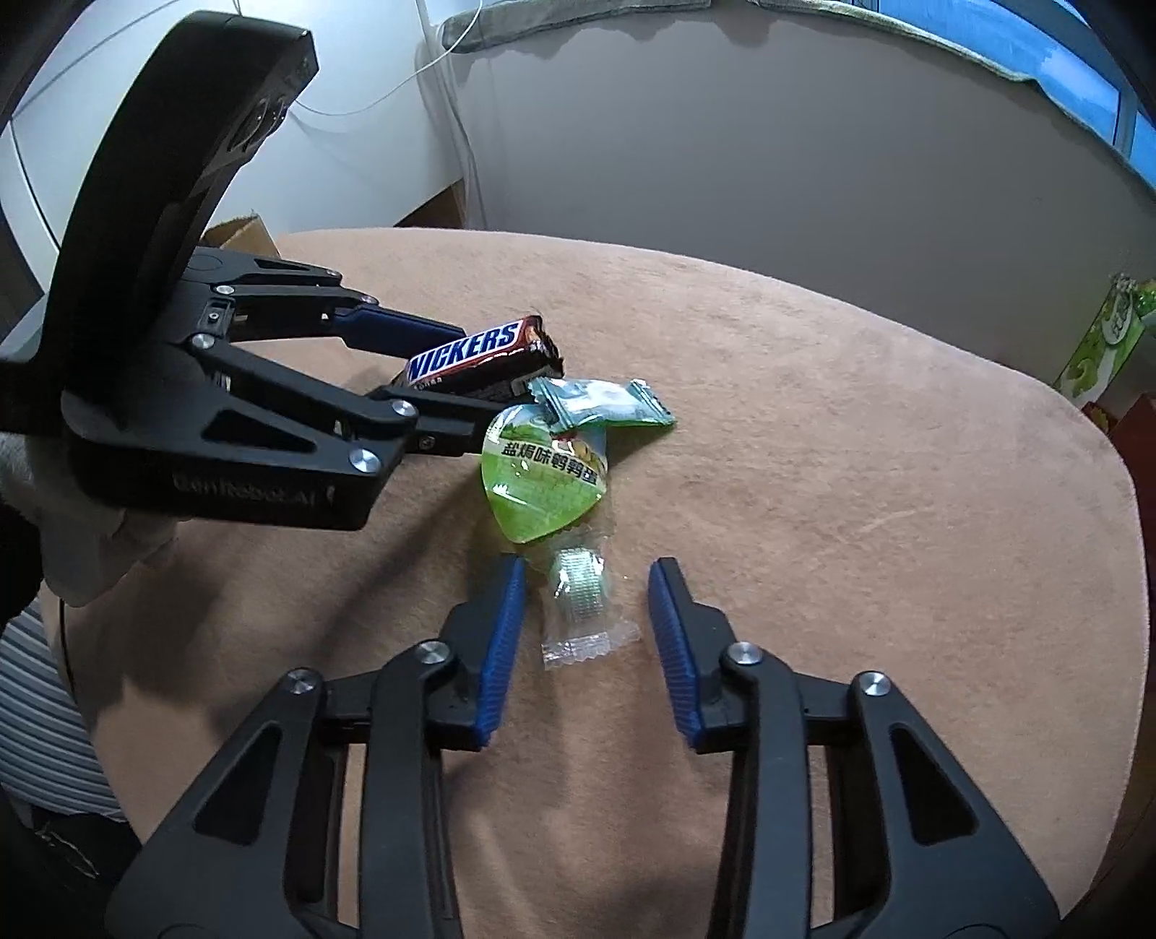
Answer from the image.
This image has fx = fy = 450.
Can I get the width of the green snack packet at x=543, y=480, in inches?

around 1.5in

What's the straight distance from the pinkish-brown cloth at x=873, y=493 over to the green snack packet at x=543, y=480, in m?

around 0.112m

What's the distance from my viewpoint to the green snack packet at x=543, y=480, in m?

around 0.128m

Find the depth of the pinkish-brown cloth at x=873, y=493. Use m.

around 0.131m

